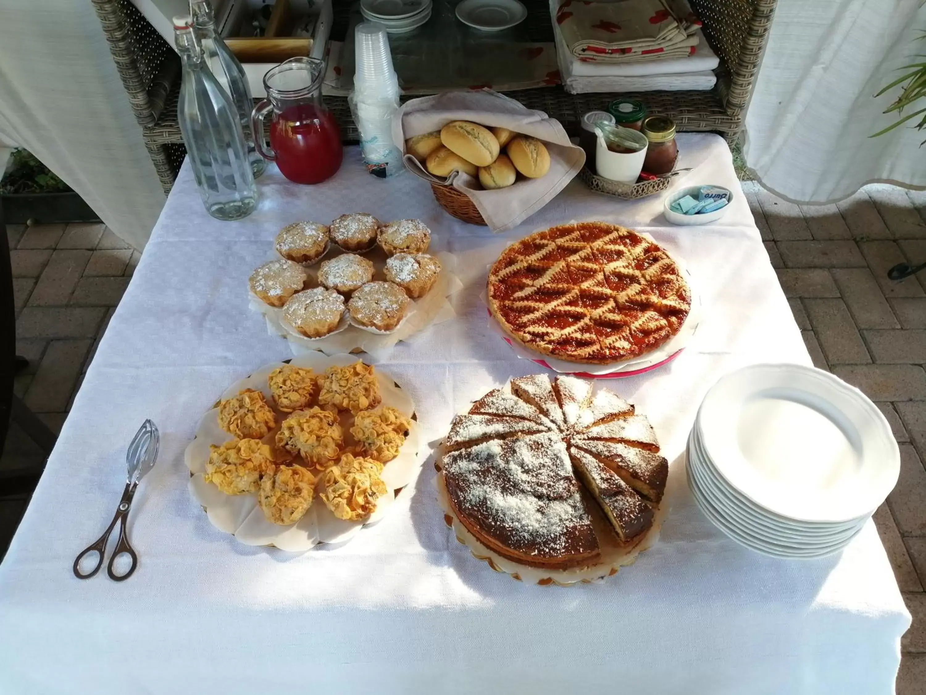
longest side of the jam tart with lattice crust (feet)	1.0
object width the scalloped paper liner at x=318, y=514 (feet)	0.9
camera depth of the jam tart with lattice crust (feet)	4.4
